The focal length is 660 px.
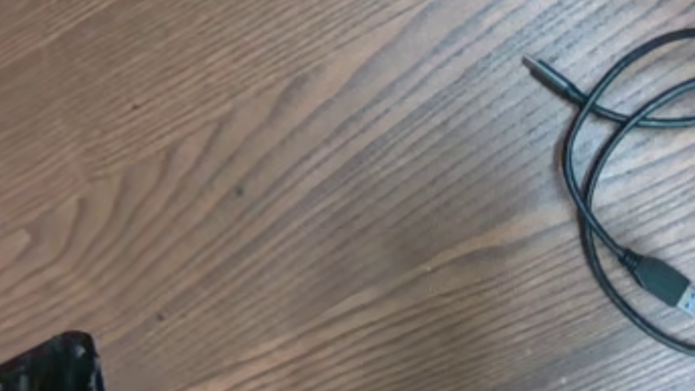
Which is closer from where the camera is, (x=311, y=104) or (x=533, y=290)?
(x=533, y=290)

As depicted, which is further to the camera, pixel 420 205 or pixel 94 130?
pixel 94 130

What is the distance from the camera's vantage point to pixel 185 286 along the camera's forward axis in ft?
1.255

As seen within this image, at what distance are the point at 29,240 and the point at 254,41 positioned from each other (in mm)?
176

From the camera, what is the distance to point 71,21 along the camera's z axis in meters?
0.394

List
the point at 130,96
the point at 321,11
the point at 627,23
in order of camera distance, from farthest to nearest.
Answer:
the point at 130,96 → the point at 321,11 → the point at 627,23

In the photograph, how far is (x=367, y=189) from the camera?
1.157ft

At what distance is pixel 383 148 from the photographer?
0.349m

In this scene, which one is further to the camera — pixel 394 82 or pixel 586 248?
pixel 394 82

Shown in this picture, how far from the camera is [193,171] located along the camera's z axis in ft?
1.240

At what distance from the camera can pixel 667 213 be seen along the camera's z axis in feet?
1.027

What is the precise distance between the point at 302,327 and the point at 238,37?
0.162m

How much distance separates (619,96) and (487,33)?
0.075m

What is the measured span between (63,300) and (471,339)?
232mm

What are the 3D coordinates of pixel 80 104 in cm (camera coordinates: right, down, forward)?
(-15.1, -5.3, 39.5)

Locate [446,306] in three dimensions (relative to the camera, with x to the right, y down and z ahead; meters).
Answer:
(0.052, 0.057, 0.344)

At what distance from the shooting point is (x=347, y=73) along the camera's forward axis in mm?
352

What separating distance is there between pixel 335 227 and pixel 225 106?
0.298 feet

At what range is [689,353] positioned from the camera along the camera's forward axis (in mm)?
313

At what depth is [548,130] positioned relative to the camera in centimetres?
32.6

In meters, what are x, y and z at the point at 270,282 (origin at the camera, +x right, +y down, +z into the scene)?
(-0.040, 0.046, 0.369)

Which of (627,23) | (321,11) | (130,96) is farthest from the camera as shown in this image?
(130,96)

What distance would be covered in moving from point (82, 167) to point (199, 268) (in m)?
0.091
